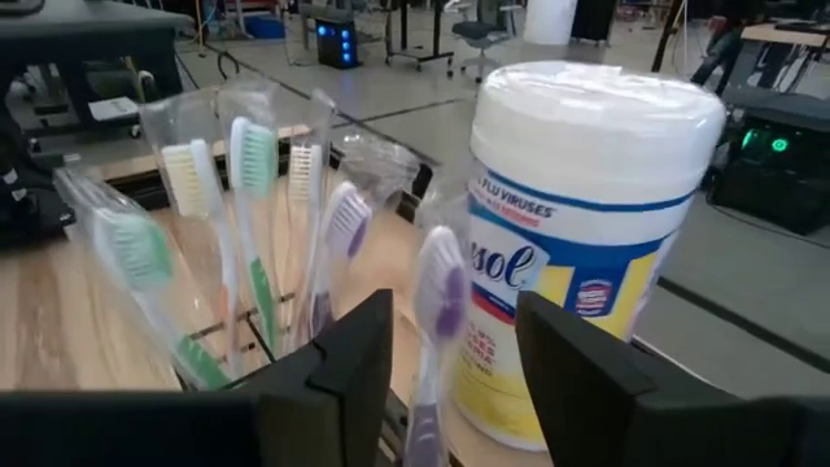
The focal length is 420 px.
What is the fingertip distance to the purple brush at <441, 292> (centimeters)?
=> 0.6 cm
